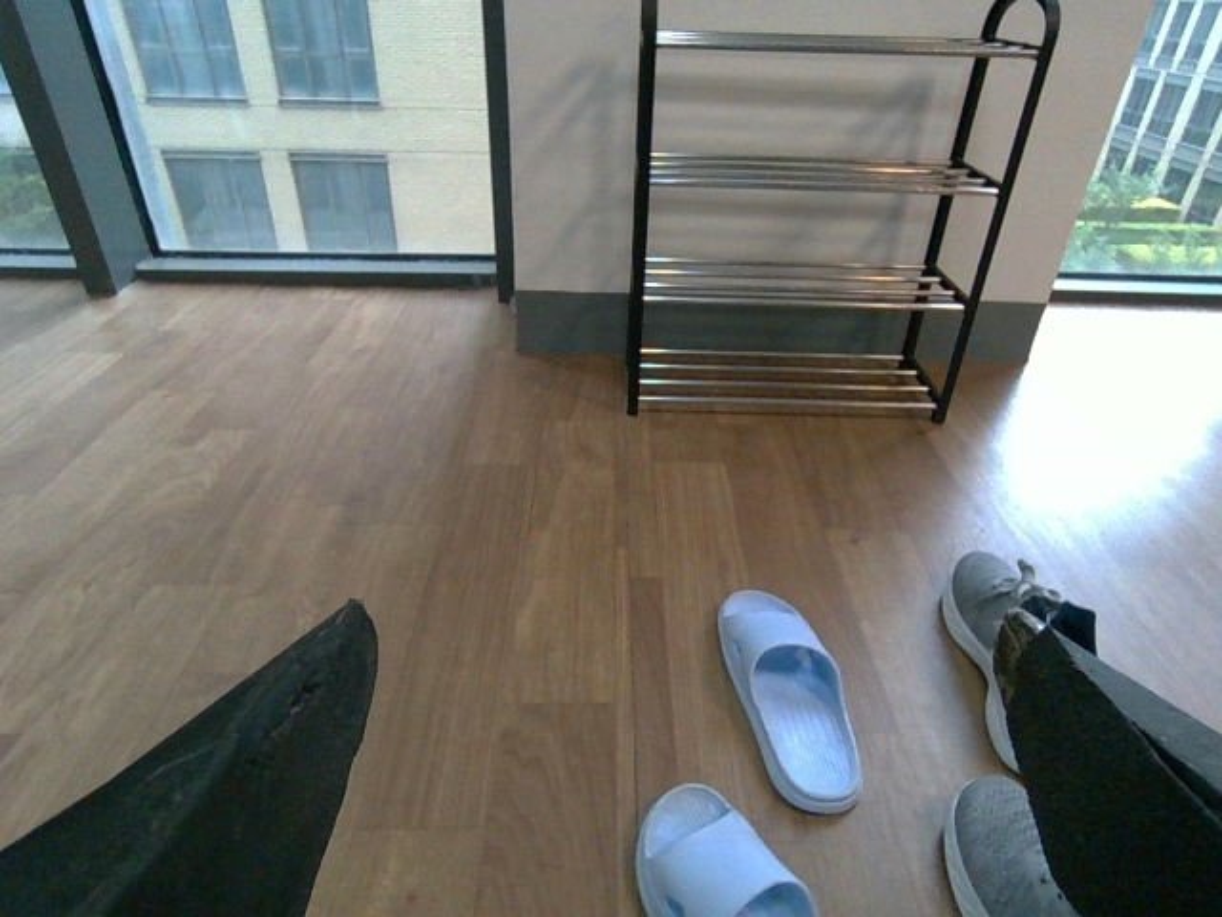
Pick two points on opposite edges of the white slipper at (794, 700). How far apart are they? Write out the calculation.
Physical size ≈ 9.6 cm
Opposite edges: (749, 718), (841, 682)
Size in the image = √((841 − 749)² + (718 − 682)²) = 99 px
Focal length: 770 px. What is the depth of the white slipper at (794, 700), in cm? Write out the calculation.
Depth = focal length × physical size / size in the image = 770 × 9.6 / 99 = 74.7 cm
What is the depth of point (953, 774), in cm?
67.9
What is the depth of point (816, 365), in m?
1.383
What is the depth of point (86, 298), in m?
1.633
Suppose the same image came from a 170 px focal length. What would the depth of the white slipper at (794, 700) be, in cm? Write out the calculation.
Depth = focal length × physical size / size in the image = 170 × 9.6 / 99 = 16.5 cm
